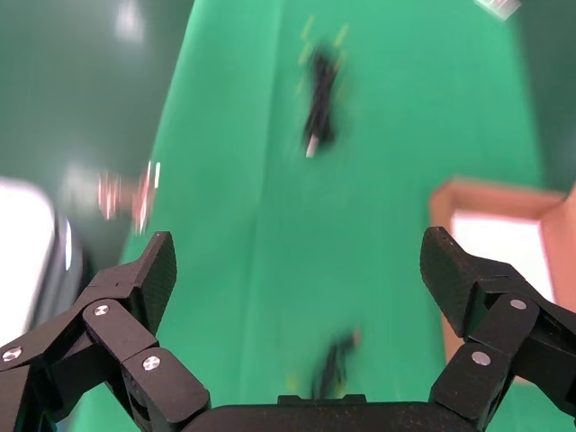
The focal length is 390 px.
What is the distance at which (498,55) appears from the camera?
0.634 metres

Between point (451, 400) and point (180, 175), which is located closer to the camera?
point (451, 400)

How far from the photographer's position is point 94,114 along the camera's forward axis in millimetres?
448

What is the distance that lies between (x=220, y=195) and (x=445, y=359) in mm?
320

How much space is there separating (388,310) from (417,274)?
0.061 metres

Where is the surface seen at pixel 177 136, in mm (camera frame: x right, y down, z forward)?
(-130, -94, 457)

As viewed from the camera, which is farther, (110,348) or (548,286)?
(548,286)

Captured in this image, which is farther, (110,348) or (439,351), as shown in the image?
(439,351)

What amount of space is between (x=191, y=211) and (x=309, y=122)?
0.632ft

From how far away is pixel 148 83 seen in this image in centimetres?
47.8

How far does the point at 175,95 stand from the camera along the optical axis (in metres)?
0.473

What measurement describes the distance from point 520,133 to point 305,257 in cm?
39.1

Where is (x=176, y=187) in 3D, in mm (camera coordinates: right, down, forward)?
(-126, -32, 439)

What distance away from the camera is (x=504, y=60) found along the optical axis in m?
0.634

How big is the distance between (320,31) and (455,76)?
215 mm

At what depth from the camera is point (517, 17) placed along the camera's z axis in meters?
0.675

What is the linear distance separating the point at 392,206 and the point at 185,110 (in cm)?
28.2

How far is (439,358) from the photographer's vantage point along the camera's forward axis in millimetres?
455

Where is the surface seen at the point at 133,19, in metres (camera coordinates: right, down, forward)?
(-0.201, -0.255, 0.501)

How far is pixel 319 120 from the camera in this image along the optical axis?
515 millimetres

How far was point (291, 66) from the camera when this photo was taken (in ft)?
1.740
